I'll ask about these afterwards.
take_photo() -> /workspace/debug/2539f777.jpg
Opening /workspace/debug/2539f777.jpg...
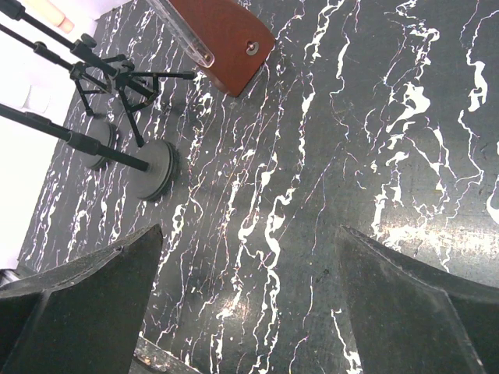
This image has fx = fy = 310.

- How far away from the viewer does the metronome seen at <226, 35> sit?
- 15.9 inches
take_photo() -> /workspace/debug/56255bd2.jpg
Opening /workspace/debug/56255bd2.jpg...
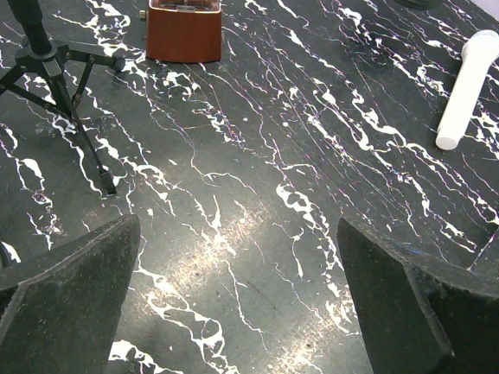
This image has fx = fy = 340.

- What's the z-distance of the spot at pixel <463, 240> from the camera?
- 15.3 inches
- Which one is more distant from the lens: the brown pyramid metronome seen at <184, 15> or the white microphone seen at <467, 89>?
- the white microphone
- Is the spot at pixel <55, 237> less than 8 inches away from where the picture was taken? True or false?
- false
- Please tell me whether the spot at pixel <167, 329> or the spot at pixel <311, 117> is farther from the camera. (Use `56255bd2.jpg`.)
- the spot at pixel <311, 117>
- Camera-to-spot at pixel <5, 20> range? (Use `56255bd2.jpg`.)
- 15.4 inches
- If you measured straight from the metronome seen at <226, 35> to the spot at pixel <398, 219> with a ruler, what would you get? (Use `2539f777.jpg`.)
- 12.3 inches
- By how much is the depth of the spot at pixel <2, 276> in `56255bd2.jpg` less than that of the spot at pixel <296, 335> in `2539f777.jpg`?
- 9.6 inches
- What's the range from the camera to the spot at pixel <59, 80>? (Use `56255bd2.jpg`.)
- 10.8 inches
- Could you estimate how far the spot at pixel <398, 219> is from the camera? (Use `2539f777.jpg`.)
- 11.6 inches
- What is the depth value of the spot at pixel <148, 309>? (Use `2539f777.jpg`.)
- 17.8 inches
